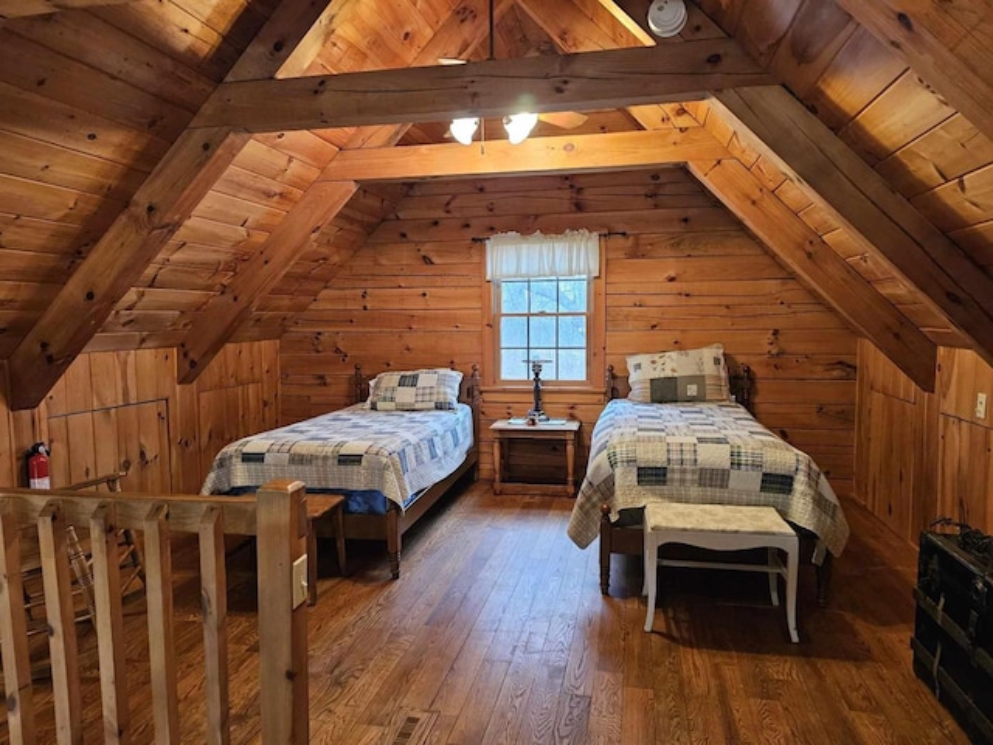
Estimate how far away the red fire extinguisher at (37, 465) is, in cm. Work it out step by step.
Edge pixels: (37, 442), (39, 489)
Actual span ≈ 21.6 cm
Span in pixels = sqrt((39 - 37)^2 + (489 - 442)^2) = 47 px
Focal length ≈ 640 px
Distance = focal length * actual span / span in pixels = 640 * 21.6 / 47 = 294.1 cm
